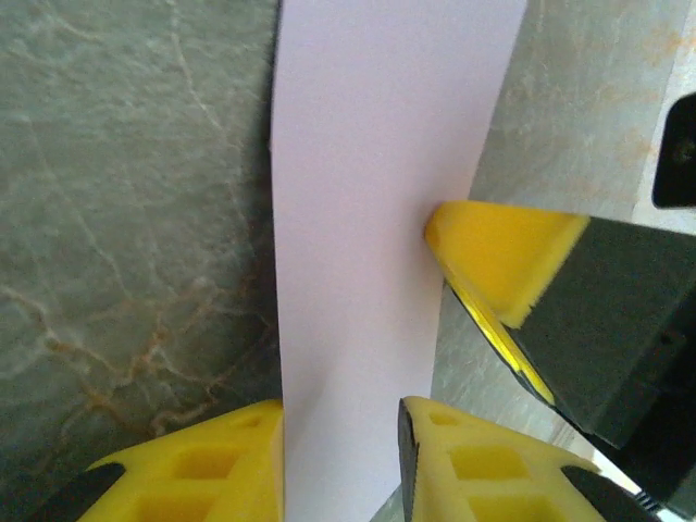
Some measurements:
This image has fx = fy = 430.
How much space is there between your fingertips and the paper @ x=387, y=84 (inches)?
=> about 3.3 inches
